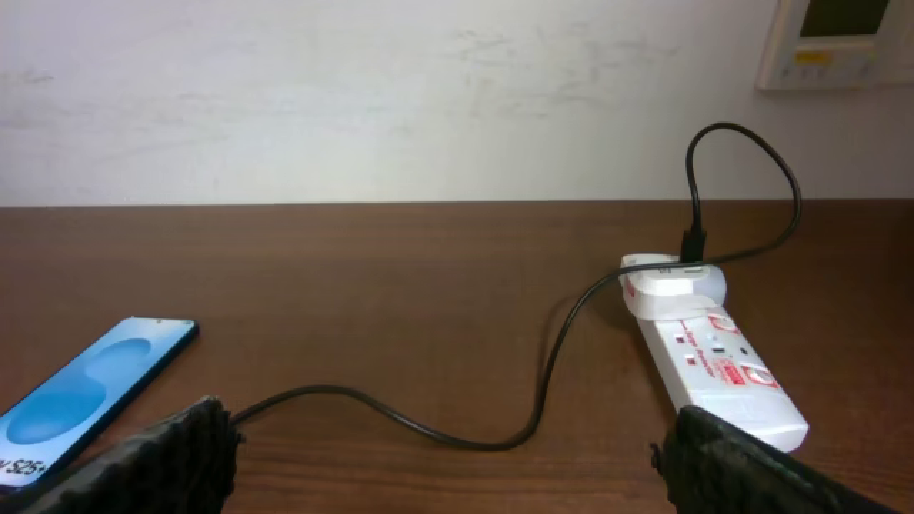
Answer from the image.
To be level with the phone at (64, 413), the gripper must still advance 16 centimeters.
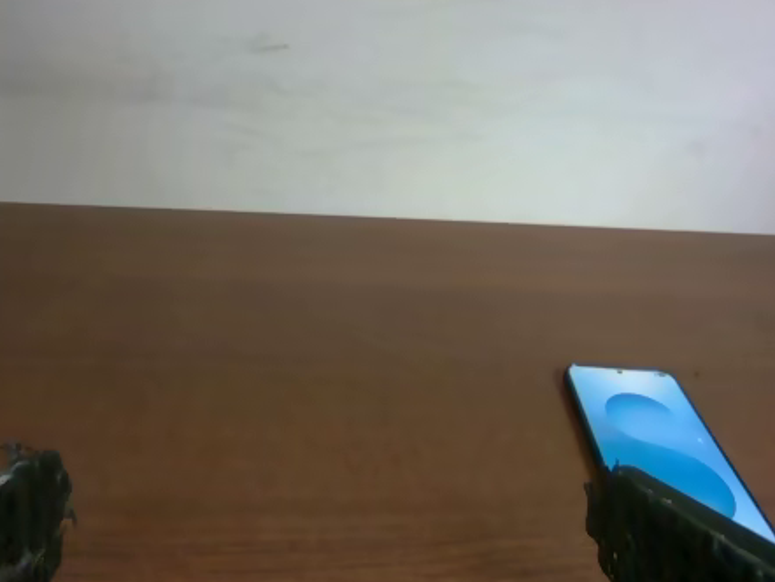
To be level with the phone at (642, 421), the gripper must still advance 21 centimeters.
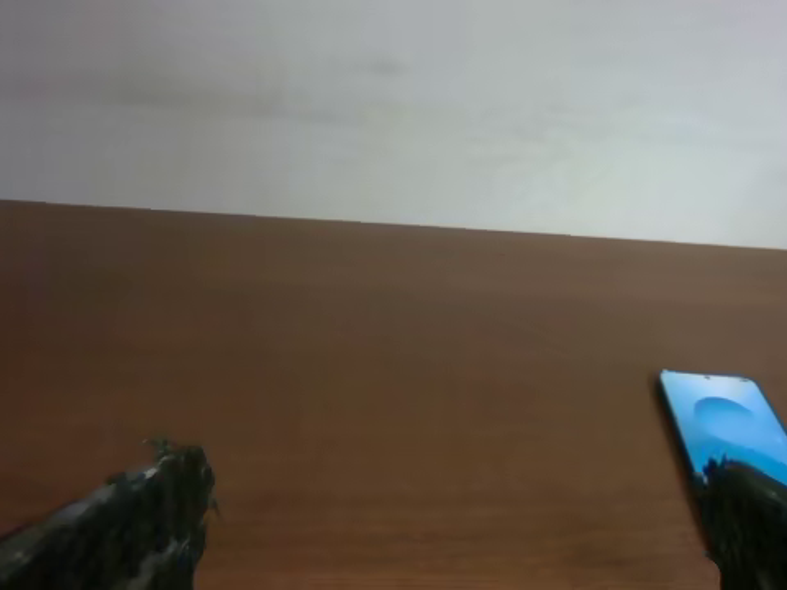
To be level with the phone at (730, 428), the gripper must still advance 21 centimeters.
